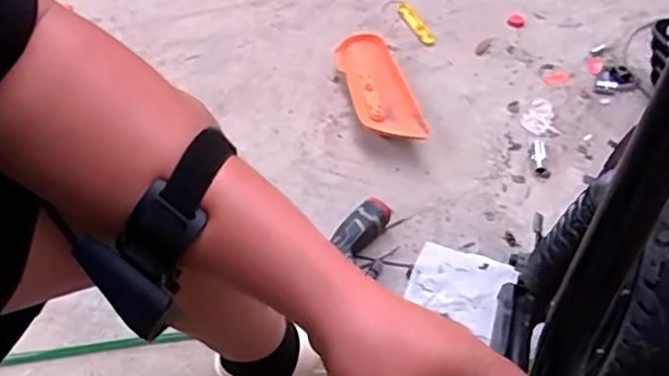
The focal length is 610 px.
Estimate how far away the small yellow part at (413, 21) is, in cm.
140.9
